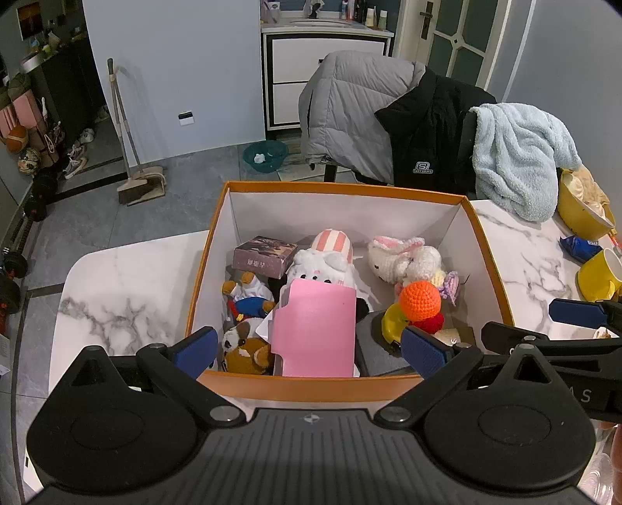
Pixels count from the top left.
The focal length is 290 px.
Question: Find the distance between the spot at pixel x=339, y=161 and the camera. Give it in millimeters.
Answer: Approx. 712 mm.

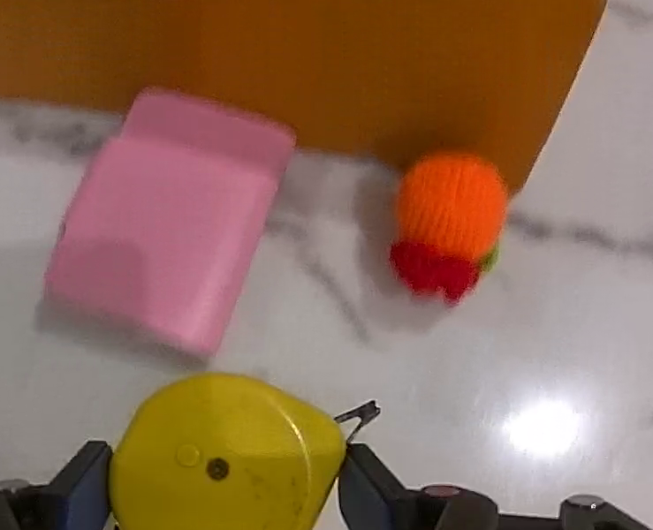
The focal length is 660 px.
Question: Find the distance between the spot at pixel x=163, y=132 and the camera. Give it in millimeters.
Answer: Approx. 261 mm.

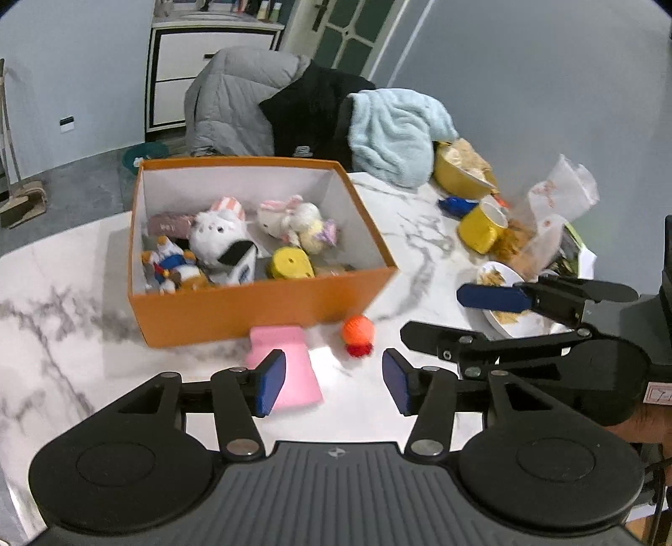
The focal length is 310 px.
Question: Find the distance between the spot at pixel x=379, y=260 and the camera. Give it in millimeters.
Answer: Approx. 382 mm.

